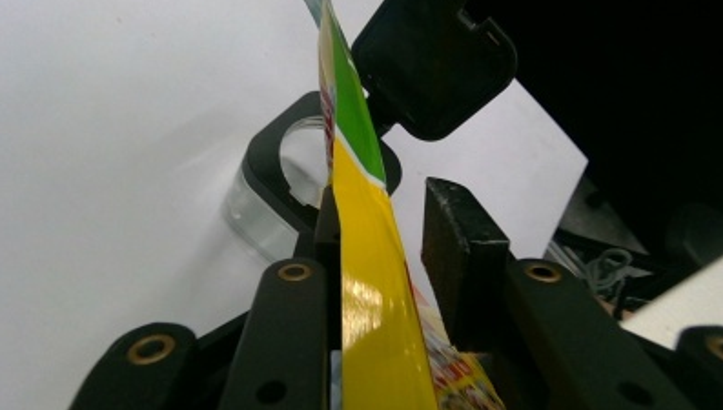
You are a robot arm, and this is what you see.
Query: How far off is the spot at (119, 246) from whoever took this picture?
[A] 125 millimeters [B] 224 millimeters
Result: [B] 224 millimeters
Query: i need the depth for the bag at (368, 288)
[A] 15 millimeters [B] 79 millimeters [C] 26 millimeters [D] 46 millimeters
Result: [B] 79 millimeters
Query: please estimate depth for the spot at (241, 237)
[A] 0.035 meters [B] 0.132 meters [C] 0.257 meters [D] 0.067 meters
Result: [C] 0.257 meters
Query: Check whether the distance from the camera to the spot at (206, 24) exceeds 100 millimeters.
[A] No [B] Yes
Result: [B] Yes
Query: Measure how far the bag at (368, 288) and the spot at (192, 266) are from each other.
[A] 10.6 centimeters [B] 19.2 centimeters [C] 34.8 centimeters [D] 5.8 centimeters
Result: [B] 19.2 centimeters
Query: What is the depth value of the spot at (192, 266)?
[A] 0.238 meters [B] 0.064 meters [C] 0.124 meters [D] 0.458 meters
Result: [A] 0.238 meters
